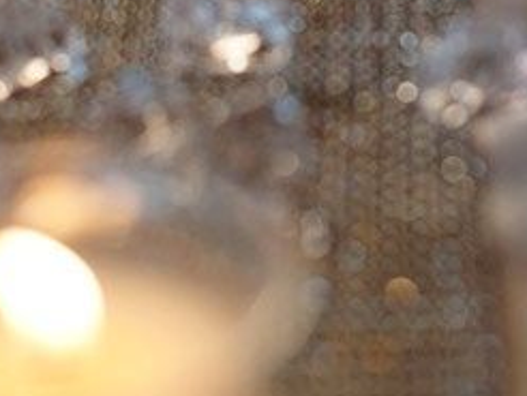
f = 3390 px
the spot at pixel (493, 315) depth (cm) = 54.3
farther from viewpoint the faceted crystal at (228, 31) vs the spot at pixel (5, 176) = faceted crystal at (228, 31)
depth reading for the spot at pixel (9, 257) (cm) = 50.5
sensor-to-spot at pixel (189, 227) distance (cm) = 51.8
